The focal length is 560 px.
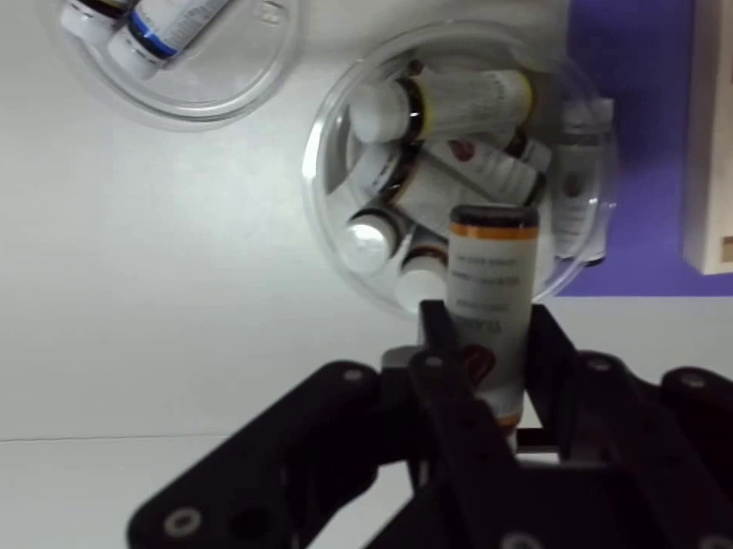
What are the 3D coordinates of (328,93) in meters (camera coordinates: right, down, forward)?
(-0.018, -0.088, 0.272)

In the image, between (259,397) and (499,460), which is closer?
(499,460)

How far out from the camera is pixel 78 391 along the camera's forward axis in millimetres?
354

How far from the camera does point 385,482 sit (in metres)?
0.36

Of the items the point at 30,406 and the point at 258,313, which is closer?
the point at 258,313

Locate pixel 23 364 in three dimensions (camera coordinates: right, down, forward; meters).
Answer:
(-0.208, 0.055, 0.348)

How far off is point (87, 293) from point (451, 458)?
294mm

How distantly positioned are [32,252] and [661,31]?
0.34 metres

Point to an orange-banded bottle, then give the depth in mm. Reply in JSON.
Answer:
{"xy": [492, 277], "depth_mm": 149}

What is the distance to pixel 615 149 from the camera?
0.27m

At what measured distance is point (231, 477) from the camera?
3.54 inches

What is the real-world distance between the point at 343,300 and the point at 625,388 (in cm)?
21.1

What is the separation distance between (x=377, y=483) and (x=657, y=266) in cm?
21.7

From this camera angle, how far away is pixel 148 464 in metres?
0.37

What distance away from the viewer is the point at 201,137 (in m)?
0.29

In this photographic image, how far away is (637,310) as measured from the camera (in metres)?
0.30

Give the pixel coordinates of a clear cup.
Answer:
[311, 171]

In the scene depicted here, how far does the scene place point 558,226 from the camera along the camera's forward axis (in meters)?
0.27

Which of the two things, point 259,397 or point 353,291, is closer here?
point 353,291
